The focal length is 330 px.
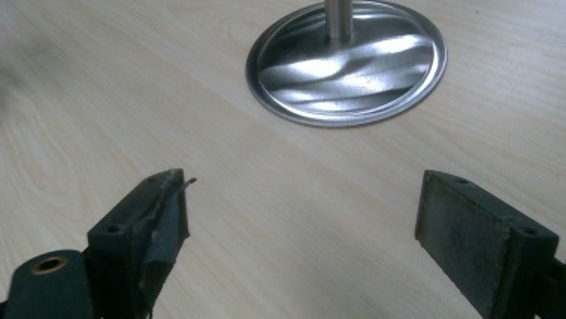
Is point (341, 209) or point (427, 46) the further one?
point (427, 46)

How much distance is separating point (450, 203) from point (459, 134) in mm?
121

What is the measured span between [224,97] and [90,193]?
0.115 meters

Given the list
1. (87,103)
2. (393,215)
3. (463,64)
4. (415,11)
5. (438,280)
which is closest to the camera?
(438,280)

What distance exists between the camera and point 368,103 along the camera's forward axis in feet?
0.691

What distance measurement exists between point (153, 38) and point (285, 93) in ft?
0.543

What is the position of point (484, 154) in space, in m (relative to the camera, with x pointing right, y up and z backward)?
(0.110, 0.003, -0.181)

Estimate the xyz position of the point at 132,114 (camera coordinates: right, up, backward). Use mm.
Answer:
(-120, 36, -253)

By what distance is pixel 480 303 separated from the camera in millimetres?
77

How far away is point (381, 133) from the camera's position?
201mm

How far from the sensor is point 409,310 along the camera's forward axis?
5.73 inches

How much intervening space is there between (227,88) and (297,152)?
0.085m

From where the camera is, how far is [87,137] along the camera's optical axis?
0.248m

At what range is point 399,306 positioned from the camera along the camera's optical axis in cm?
14.7

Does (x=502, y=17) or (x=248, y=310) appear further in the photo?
(x=502, y=17)

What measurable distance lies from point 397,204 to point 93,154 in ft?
0.701

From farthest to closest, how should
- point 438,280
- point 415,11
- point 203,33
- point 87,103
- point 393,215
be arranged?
1. point 203,33
2. point 87,103
3. point 415,11
4. point 393,215
5. point 438,280

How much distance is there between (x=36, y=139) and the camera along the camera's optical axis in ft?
0.846

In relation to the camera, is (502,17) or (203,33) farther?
(203,33)

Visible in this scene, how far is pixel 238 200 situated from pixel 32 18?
38.8 cm

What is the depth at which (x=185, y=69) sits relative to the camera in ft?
0.889

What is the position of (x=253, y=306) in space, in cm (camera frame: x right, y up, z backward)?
(-1.5, -7.3, -15.8)

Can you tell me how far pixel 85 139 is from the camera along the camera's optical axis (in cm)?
24.6
